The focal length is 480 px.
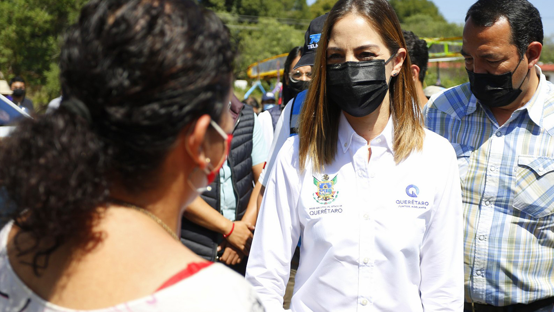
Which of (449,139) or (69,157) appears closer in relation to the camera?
(69,157)

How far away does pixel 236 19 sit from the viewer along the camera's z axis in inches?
1893

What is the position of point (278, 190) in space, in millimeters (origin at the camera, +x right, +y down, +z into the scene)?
(5, 144, 2059)

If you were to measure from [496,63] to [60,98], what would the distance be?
224cm

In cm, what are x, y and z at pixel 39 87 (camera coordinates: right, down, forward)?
(-970, -280, 1981)

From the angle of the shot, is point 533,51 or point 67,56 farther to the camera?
point 533,51

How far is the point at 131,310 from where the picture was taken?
1.01 meters

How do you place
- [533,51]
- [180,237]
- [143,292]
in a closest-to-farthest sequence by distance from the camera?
1. [143,292]
2. [533,51]
3. [180,237]

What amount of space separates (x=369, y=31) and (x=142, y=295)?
5.15 feet

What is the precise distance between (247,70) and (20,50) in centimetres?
1022

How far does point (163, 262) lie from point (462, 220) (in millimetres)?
1426

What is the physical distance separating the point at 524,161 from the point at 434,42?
368 inches

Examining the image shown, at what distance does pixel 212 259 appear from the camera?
3225mm

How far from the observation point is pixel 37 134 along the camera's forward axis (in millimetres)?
1064

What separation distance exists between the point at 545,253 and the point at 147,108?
225 centimetres

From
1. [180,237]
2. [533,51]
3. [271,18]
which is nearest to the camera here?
[533,51]

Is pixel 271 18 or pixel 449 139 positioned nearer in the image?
pixel 449 139

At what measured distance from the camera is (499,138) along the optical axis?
2.59 meters

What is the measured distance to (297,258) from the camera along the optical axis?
3258mm

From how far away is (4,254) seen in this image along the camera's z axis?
1.15 metres

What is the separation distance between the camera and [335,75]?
7.26 feet

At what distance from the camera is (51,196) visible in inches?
40.4

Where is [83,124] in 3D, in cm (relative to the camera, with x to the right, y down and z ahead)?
(-42, -7, 104)
